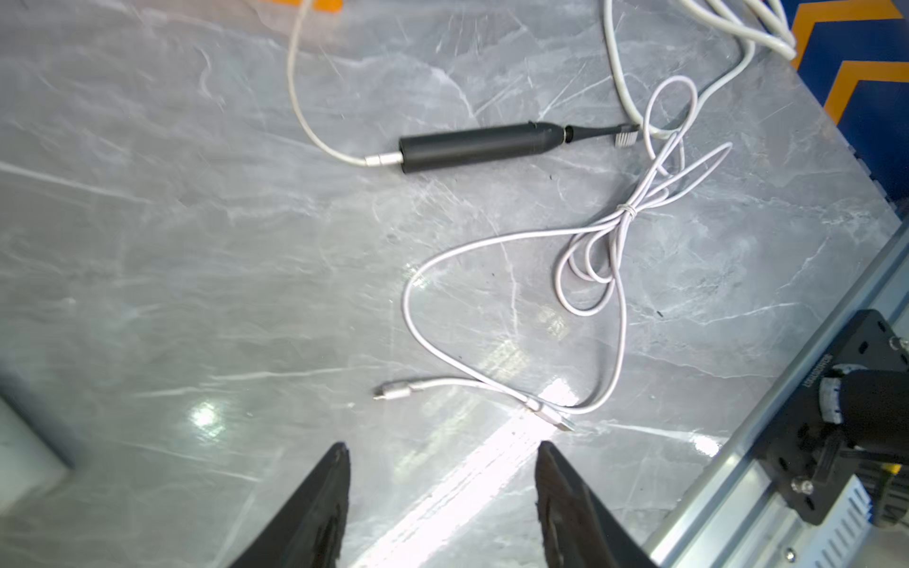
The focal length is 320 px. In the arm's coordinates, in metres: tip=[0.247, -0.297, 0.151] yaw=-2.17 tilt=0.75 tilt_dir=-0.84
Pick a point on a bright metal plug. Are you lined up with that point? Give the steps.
Bright metal plug: pixel (393, 393)
Where the gripper would land if lowered vertically: (403, 407)
Offset right in the picture ≈ -0.008 m
Offset up in the picture ≈ 0.009 m
Picture right, in the arm's axes = (cos(yaw), sin(yaw)) = (cos(-2.17), sin(-2.17)) = (-0.564, -0.826)
Picture up, in the arm's axes = (-sin(yaw), cos(yaw)) = (0.826, -0.564)
Move = offset right * picture right + offset up * picture up = -0.008 * (-0.564, -0.826) + 0.009 * (0.826, -0.564) = (0.012, 0.002) m
New position = tip + move = (0.247, -0.297) + (0.012, 0.002) = (0.259, -0.295) m
Distance to move = sqrt(0.012^2 + 0.002^2) = 0.012 m
Lined up (within 0.02 m)? 0.012 < 0.02, so yes
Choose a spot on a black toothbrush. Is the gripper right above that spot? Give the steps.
Black toothbrush: pixel (473, 145)
Where the gripper would land if lowered vertically: (403, 407)
Offset right in the picture ≈ 0.044 m
Offset up in the picture ≈ 0.178 m
Picture right, in the arm's axes = (cos(yaw), sin(yaw)) = (cos(-2.17), sin(-2.17)) = (-0.564, -0.826)
Picture up, in the arm's axes = (-sin(yaw), cos(yaw)) = (0.826, -0.564)
Move = offset right * picture right + offset up * picture up = 0.044 * (-0.564, -0.826) + 0.178 * (0.826, -0.564) = (0.122, -0.137) m
New position = tip + move = (0.247, -0.297) + (0.122, -0.137) = (0.369, -0.434) m
Distance to move = sqrt(0.122^2 + (-0.137)^2) = 0.183 m
Lined up (within 0.02 m)? 0.183 >= 0.02, so no
